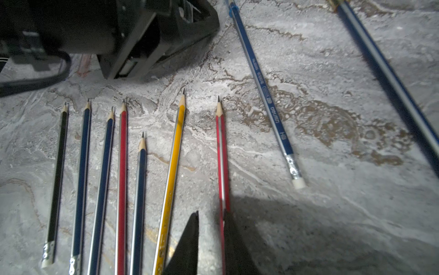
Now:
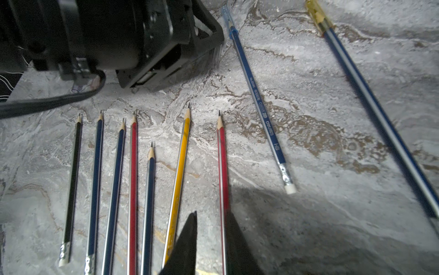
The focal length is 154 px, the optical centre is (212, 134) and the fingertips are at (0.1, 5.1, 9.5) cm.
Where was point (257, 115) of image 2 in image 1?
[261, 101]
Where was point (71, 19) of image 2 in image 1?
out of view
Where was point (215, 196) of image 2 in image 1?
[212, 191]
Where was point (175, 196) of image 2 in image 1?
[168, 191]
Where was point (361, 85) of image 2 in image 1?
[382, 64]
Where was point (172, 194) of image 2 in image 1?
[165, 189]
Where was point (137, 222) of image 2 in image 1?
[126, 220]
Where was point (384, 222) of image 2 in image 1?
[409, 221]
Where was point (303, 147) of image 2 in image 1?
[313, 135]
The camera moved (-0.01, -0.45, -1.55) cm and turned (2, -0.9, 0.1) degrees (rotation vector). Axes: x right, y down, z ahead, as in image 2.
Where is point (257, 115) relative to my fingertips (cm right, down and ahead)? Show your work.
In image 1: (261, 101)
Lens distortion: small
Without the rotation = (261, 101) rotated by (-2, 0.9, -0.1) degrees = (263, 106)
Disparity in y = 106 - 115 = -9 px, too small to triangulate
Depth by eye ≈ 14.2 cm
Right of the camera ≈ 4.2 cm
Down from the camera ≈ -1.6 cm
From the fingertips = (right, down, depth) - fingertips = (4.2, -1.6, 14.2) - (0.1, 5.1, 9.5) = (4.1, -6.7, 4.7) cm
Between the fingers? no
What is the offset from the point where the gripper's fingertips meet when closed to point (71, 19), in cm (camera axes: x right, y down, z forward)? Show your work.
In image 1: out of view, so can't triangulate
Depth by eye ≈ 9.4 cm
Right of the camera ≈ -8.7 cm
Down from the camera ≈ -6.6 cm
From the fingertips = (right, down, depth) - fingertips = (-8.7, -6.6, 9.4) - (0.1, 5.1, 9.5) = (-8.8, -11.7, -0.1) cm
Between the fingers? no
